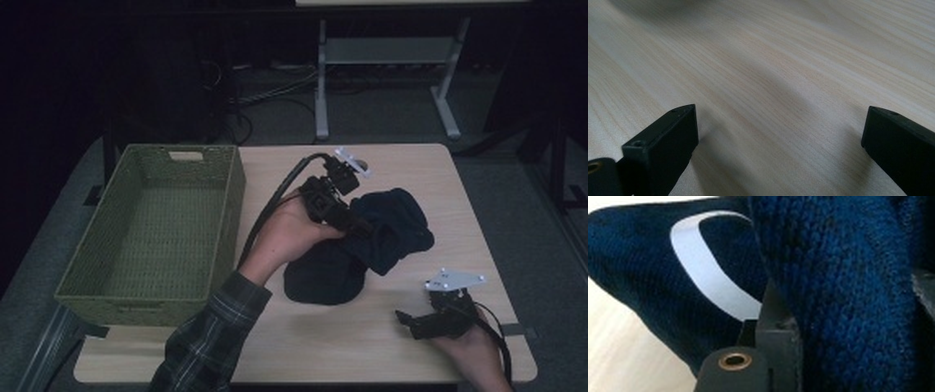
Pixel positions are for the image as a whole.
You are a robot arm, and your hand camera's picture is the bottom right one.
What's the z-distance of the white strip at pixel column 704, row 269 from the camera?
Approximately 10.9 cm.
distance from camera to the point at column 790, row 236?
7.4 cm or so.
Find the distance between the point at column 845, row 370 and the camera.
About 7.7 cm.
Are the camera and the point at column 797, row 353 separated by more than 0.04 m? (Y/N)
Y
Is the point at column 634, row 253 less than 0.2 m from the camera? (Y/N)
Y
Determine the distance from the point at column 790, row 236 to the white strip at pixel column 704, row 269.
That's roughly 4.1 cm.
